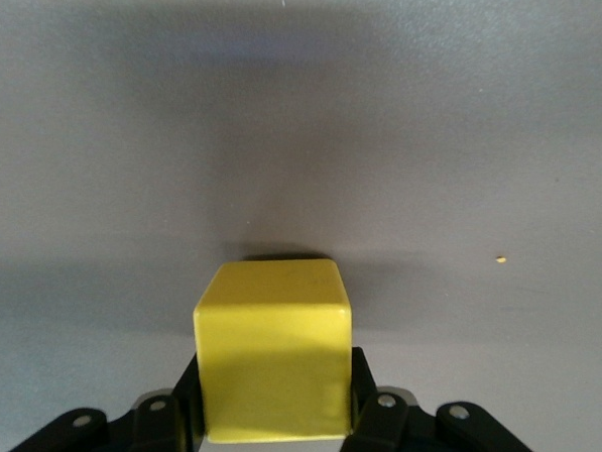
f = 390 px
Input: Where along the depth axis is the block at (274, 348), counting from the camera? Spell it out.
Output: thirteen centimetres
Input: Which is closer to the camera if you compare point (279, 151) and point (110, 394)?
Output: point (279, 151)
Input: How far is point (71, 398) from where the picture was taken? Spell it out.
Output: twenty-two centimetres
Input: How far off is point (537, 131) from whoever took this picture? Spell it out.
Output: fourteen centimetres
